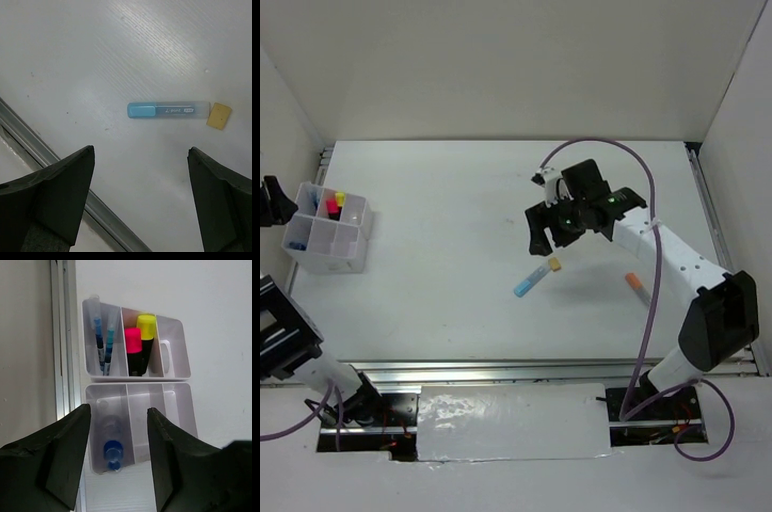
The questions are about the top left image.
Ignoring sideways offset, the light-blue marker @ (167,109) is ahead of the fingertips along the tool axis by 12.1 centimetres.
The straight-line distance between the gripper tips and the metal rail @ (12,123) is 35.0 centimetres.
The lateral move that lines the hand up with the light-blue marker @ (167,109) is 3.2 centimetres to the right.
